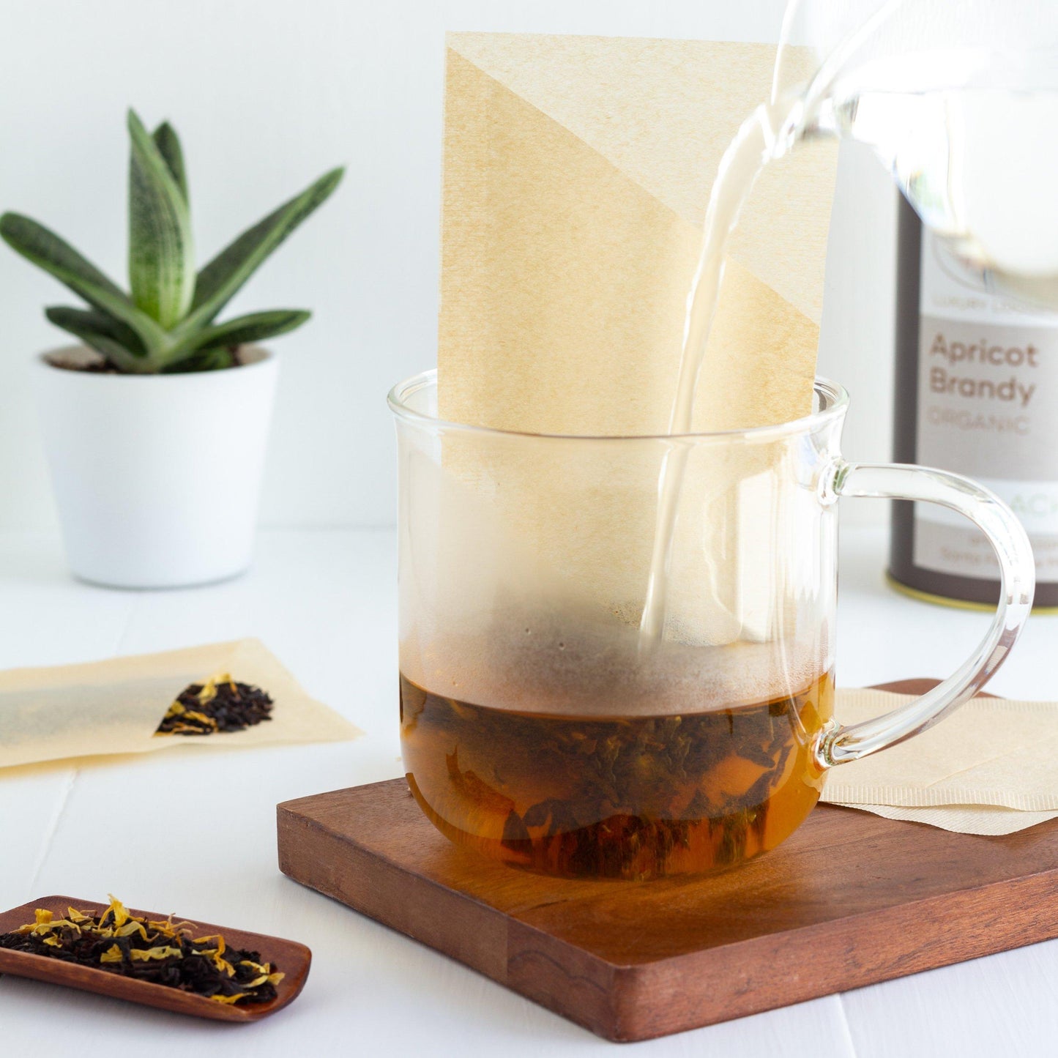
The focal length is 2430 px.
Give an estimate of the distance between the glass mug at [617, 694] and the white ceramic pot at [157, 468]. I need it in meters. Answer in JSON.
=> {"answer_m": 0.342}
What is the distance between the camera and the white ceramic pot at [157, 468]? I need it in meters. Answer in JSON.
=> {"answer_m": 0.739}
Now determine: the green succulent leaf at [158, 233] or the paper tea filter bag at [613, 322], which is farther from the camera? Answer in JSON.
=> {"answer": "green succulent leaf"}
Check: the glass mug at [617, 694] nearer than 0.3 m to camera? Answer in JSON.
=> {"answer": false}
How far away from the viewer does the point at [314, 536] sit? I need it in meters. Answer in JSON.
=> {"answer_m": 0.832}
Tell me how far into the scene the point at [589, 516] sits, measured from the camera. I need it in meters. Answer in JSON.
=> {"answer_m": 0.425}
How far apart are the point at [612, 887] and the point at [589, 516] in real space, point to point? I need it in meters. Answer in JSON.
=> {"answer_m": 0.072}
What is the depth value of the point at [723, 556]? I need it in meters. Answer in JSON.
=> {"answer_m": 0.431}
